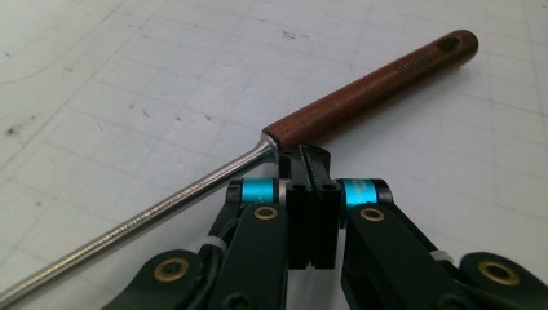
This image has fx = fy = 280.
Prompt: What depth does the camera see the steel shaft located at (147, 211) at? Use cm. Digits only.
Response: 10.6

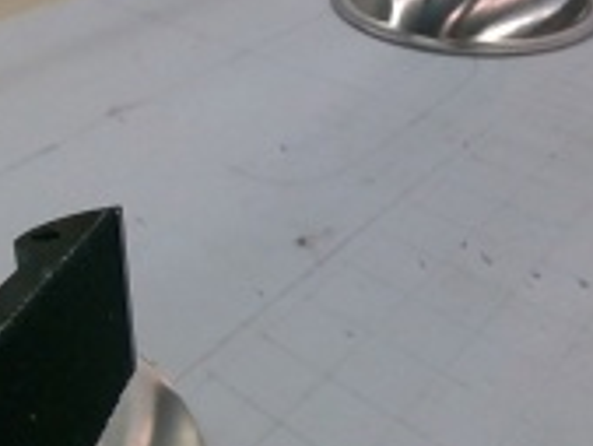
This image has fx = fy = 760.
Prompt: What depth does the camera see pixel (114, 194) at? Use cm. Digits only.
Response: 27.6

